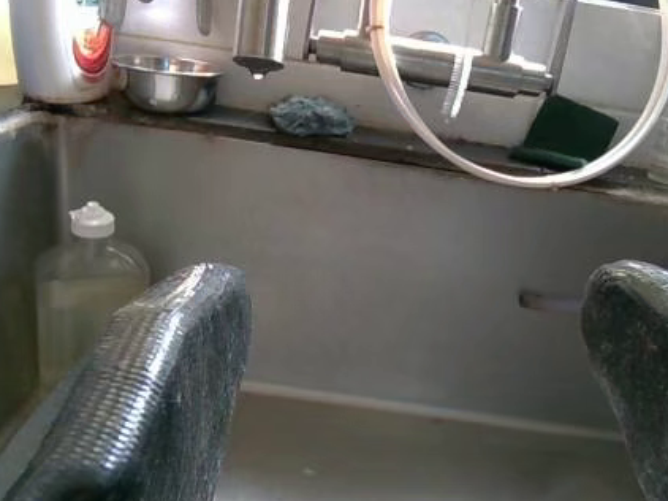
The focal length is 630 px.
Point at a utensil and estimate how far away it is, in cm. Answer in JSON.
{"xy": [159, 84], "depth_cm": 47.1}
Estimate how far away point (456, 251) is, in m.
0.507
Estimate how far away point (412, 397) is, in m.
0.554
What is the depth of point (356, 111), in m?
0.513
